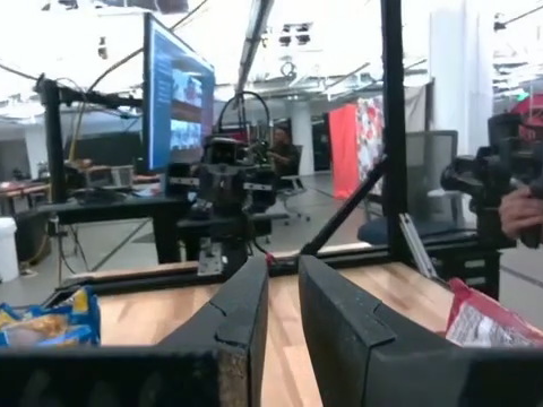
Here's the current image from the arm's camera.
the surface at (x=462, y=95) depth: 3.90 meters
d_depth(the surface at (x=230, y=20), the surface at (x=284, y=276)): 3.59 meters
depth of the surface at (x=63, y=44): 4.65 meters
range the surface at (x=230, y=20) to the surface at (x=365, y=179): 4.23 meters
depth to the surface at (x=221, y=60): 4.63 meters
